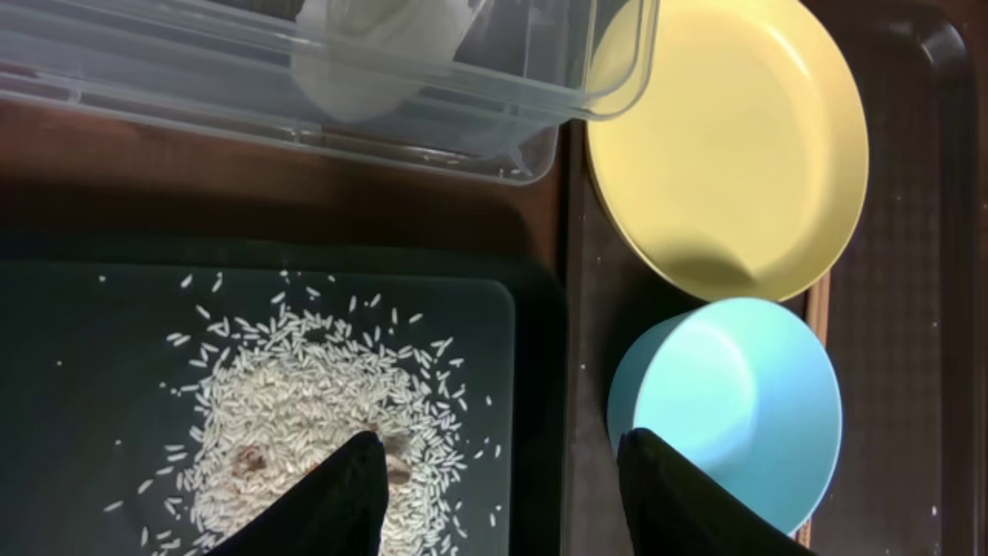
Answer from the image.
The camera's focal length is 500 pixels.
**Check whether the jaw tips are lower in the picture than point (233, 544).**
nope

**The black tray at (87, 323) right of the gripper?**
nope

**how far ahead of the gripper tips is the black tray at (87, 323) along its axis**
3.8 inches

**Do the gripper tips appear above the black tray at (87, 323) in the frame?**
nope

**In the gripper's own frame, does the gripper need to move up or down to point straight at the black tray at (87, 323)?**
down

